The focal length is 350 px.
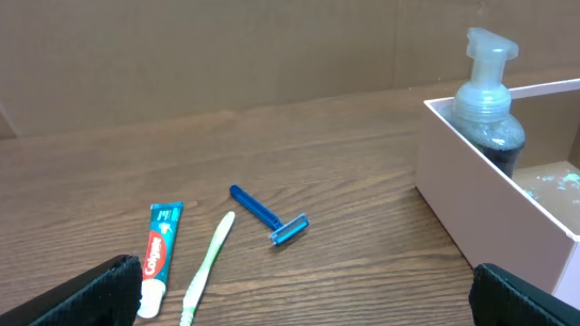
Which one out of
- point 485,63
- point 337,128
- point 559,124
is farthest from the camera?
point 337,128

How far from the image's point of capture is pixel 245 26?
1.758ft

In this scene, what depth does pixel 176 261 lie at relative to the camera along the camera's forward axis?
332mm

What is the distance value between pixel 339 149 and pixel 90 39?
41.0 cm

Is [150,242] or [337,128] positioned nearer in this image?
[150,242]

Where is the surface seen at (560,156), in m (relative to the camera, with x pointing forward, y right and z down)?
(0.377, 0.307, -0.008)

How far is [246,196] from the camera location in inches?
15.26

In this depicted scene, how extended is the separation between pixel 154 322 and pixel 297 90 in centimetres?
42.6

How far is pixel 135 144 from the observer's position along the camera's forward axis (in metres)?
0.54

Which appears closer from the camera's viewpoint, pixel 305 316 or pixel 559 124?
pixel 305 316

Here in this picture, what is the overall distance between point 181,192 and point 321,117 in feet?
0.81

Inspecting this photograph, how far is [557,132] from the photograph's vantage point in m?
0.36

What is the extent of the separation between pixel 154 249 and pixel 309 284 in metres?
0.14

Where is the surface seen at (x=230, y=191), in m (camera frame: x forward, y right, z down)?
(0.400, -0.067, 0.032)

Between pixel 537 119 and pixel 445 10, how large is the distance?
28.6 cm

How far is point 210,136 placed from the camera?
0.54 m

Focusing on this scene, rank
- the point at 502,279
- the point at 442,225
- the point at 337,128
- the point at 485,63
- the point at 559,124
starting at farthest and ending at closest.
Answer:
1. the point at 337,128
2. the point at 559,124
3. the point at 442,225
4. the point at 485,63
5. the point at 502,279

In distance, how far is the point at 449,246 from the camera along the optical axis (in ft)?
1.00

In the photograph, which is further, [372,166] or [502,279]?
[372,166]

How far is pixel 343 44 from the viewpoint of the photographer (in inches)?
22.19

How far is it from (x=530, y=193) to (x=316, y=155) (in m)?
0.24

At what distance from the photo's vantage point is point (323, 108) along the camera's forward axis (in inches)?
22.70

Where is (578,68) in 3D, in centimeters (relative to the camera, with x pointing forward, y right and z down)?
(60.0, 52.8, -17.3)
